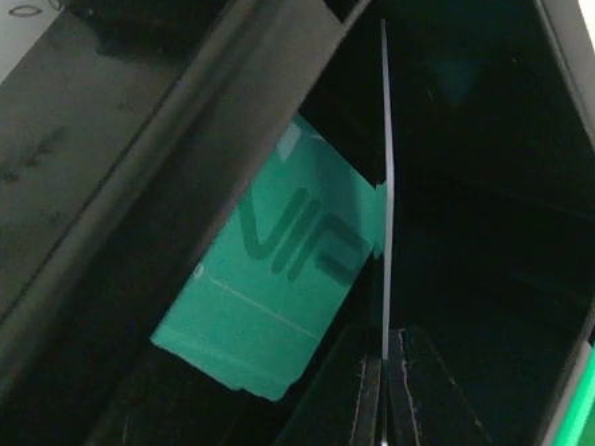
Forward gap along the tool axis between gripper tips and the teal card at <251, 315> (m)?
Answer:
Roughly 0.035 m ahead of the tips.
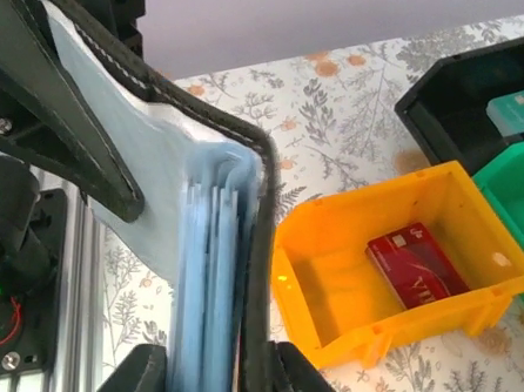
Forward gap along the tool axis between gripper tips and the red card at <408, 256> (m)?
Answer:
Roughly 0.301 m ahead of the tips.
